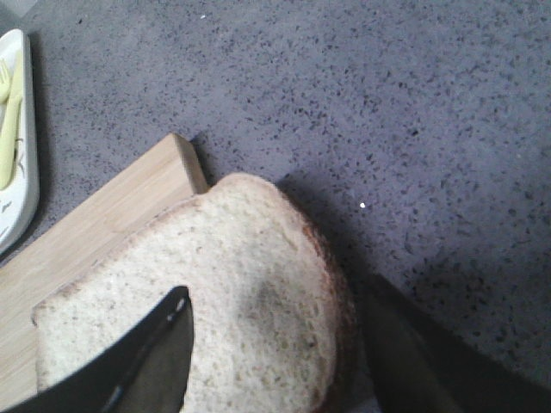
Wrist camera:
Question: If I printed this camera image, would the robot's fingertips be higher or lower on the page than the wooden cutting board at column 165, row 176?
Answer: lower

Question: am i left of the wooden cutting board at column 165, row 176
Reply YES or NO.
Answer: NO

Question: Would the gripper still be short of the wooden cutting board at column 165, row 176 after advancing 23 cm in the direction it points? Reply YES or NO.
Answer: NO

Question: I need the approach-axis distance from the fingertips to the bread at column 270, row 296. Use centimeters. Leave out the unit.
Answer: 2.5

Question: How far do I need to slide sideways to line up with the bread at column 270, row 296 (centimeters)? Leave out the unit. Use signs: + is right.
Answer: -0.4

